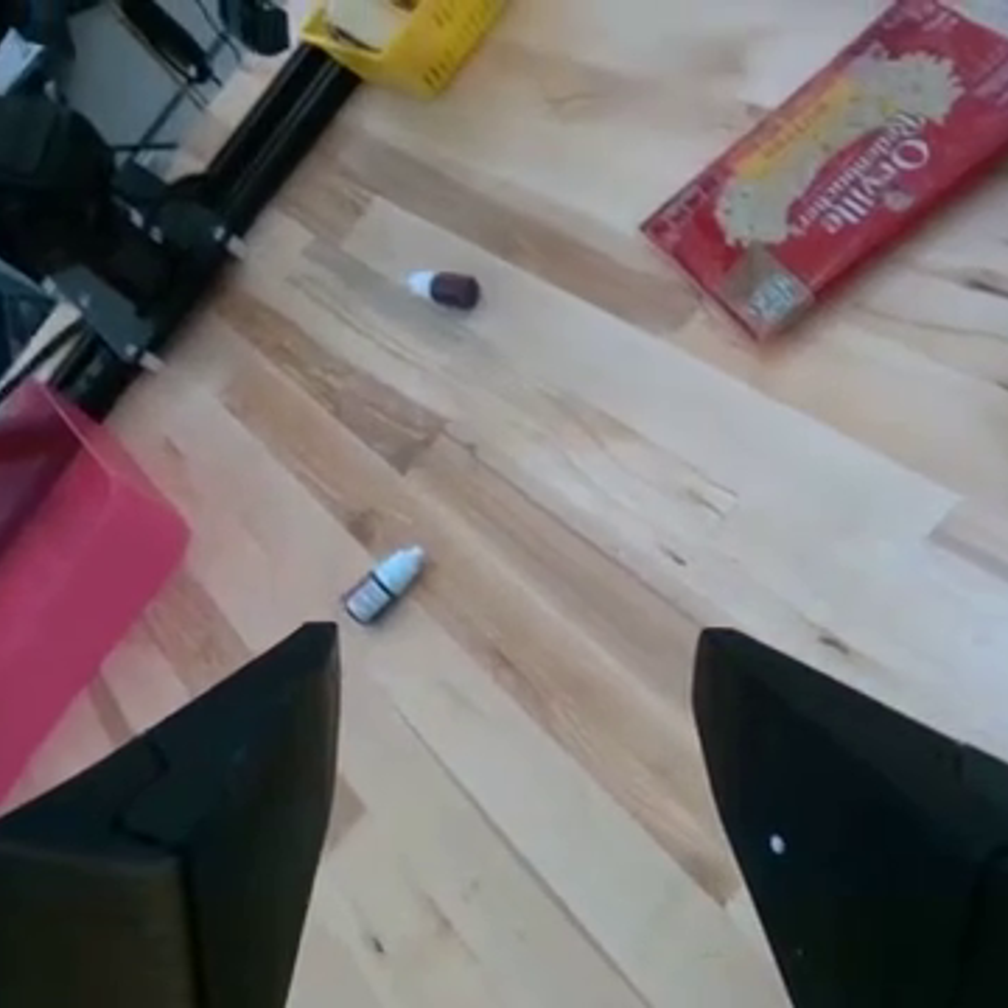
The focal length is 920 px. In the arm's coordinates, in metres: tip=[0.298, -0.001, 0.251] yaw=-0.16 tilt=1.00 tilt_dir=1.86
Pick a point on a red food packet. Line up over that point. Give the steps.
Red food packet: pixel (933, 93)
Going straight down, the gripper lands at: (910, 883)
Error right in the picture ≈ 0.084 m
Error up in the picture ≈ 0.313 m
Picture right, in the arm's axes = (cos(yaw), sin(yaw)) = (cos(-0.16), sin(-0.16)) = (0.987, -0.159)
Picture up, in the arm's axes = (-sin(yaw), cos(yaw)) = (0.159, 0.987)
Move = error right × picture right + error up × picture up = 0.084 × (0.987, -0.159) + 0.313 × (0.159, 0.987) = (0.133, 0.296) m
Goal = tip + move = (0.298, -0.001) + (0.133, 0.296) = (0.431, 0.295) m
Distance to move = √(0.133² + 0.296²) = 0.325 m
Lined up to begin with (within 0.02 m)? 0.325 ≥ 0.02, so no
